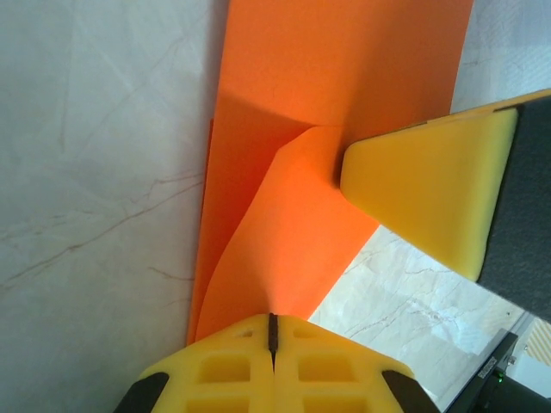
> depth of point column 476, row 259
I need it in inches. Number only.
2.6
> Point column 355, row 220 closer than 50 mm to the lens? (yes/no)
no
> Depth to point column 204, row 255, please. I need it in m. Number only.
0.072
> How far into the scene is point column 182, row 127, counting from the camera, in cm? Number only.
6.1
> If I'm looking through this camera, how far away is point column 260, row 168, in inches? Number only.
2.9
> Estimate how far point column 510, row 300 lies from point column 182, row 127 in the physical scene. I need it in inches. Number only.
2.8
